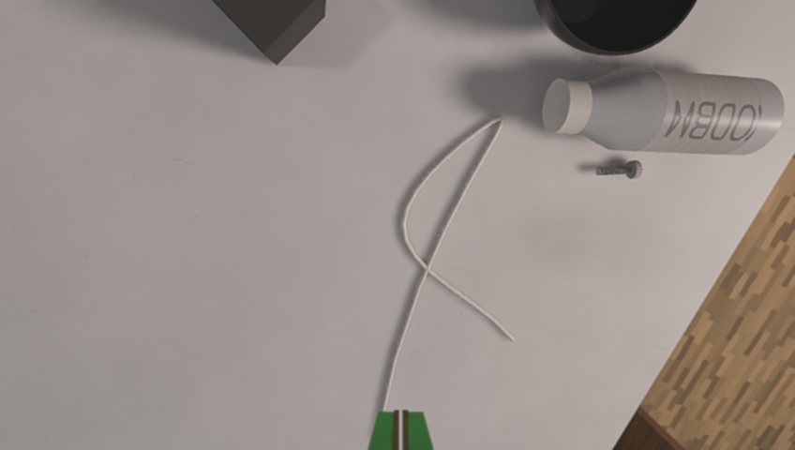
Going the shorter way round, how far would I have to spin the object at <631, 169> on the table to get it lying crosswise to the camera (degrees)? 2
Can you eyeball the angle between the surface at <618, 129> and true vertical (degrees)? 50
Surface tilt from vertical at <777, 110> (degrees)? 79
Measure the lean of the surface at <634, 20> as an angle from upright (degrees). 29
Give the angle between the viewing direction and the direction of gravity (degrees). 18
